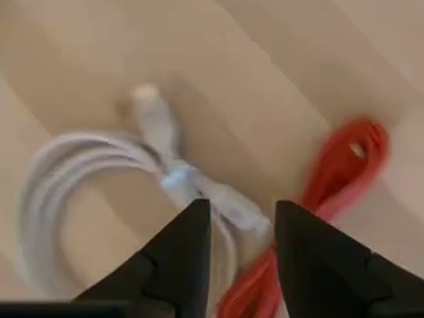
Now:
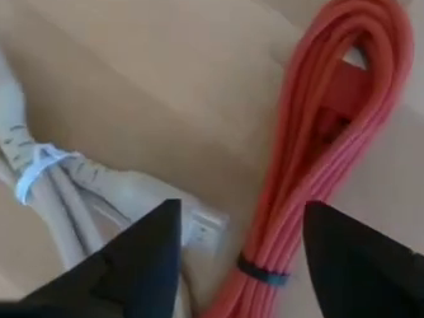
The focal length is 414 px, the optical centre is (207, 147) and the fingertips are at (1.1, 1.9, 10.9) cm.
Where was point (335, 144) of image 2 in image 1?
[339, 193]
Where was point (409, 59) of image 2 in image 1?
[387, 158]
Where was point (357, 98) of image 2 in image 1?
[355, 171]
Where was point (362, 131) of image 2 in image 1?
[353, 189]
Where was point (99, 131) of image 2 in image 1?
[209, 158]
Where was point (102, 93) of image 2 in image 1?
[216, 137]
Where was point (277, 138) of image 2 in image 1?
[308, 182]
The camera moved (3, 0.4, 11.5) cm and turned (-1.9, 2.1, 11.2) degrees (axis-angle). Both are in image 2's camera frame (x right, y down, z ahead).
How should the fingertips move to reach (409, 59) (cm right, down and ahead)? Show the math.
In image 1: (387, 158)
Lens distortion: small
With the camera's turn undone = (387, 158) rotated by (1.9, -2.1, -11.2) degrees = (367, 111)
Shift in y = 111 − 59 = 52 px
Pixels from centre = 111 − 147 = -36 px
Depth = (focal length × move down − pixels from centre × move ahead) / shift = (414 × 0.4 − (-36) × 11.5) / 52 = (165.6 − (-414)) / 52 = 579.6 / 52 = 11.1 cm
Right of the camera = (x − centre x) × depth / focal length = (409 − 207) × 11.1 / 414 = 5.4 cm
Down from the camera = (y − centre y) × depth / focal length = (59 − 147) × 11.1 / 414 = -2.4 cm
From the fingertips = (right, down, depth) − fingertips = (5.4, -2.4, 11.1) − (1.1, 1.9, 10.9) = (4.3, -4.3, 0.2) cm
Would closing now pinch that exact spot? no
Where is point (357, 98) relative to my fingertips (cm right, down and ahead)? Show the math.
In image 1: (355, 171)
Lens distortion: small
With the camera's turn undone = (355, 171) rotated by (1.9, -2.1, -11.2) degrees = (339, 130)
Shift in y = 130 − 98 = 32 px
Pixels from centre = 130 − 147 = -17 px
Depth = (focal length × move down − pixels from centre × move ahead) / shift = (414 × 0.4 − (-17) × 11.5) / 32 = (165.6 − (-195.5)) / 32 = 361.1 / 32 = 11.3 cm
Right of the camera = (x − centre x) × depth / focal length = (357 − 207) × 11.3 / 414 = 4.1 cm
Down from the camera = (y − centre y) × depth / focal length = (98 − 147) × 11.3 / 414 = -1.3 cm
From the fingertips = (right, down, depth) − fingertips = (4.1, -1.3, 11.3) − (1.1, 1.9, 10.9) = (3.0, -3.2, 0.4) cm
Would closing now pinch that exact spot? no
